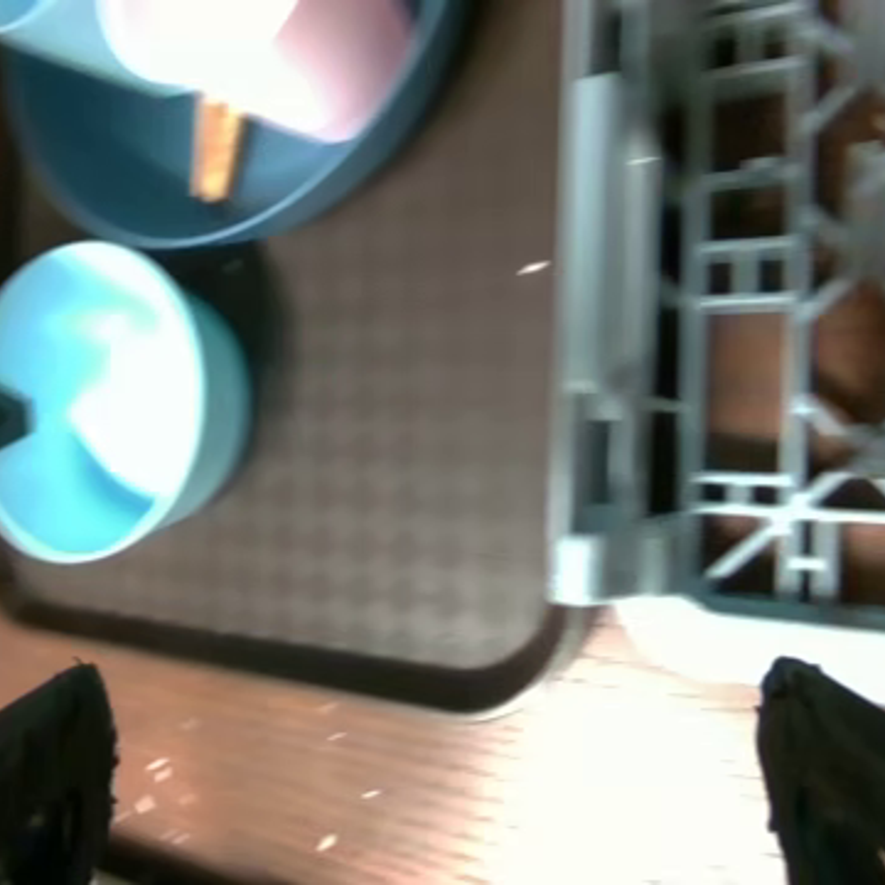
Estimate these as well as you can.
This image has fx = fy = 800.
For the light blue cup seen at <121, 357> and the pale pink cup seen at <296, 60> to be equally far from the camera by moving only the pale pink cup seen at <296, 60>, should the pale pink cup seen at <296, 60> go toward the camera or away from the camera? away from the camera
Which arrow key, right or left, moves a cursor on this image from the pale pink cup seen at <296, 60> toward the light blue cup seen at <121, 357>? left
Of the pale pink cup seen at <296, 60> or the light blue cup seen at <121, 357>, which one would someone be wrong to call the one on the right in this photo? the light blue cup
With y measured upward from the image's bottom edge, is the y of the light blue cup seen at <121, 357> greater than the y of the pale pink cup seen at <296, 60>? no
